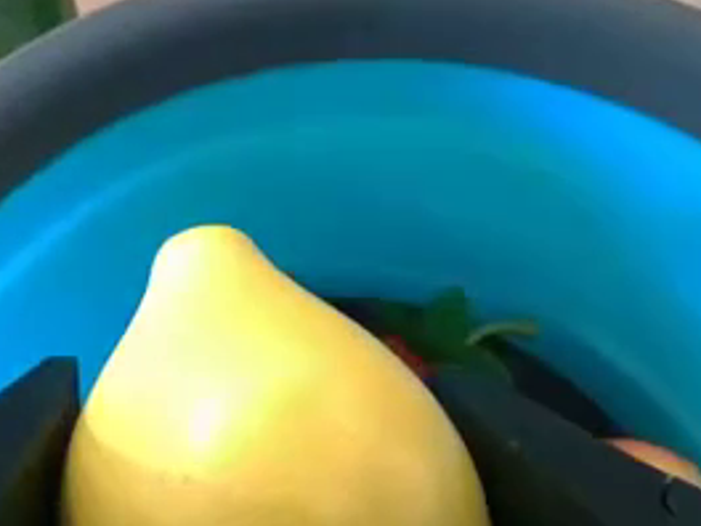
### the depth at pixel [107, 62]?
Somewhere near 12.1 cm.

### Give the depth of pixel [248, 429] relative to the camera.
Somewhere near 7.4 cm.

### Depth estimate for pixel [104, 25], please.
I'd estimate 12.2 cm.

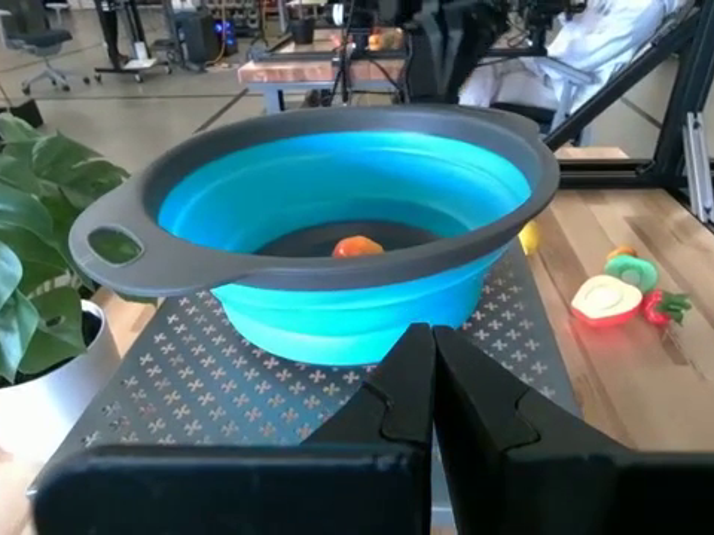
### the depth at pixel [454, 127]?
Somewhere near 29.3 cm.

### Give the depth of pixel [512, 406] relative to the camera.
Somewhere near 6.7 cm.

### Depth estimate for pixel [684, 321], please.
I'd estimate 46.7 cm.

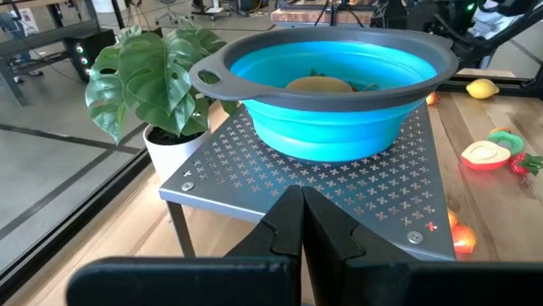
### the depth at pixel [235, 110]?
Somewhere near 33.4 cm.

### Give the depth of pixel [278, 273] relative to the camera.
Somewhere near 3.5 cm.

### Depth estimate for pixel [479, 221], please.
I'd estimate 35.8 cm.

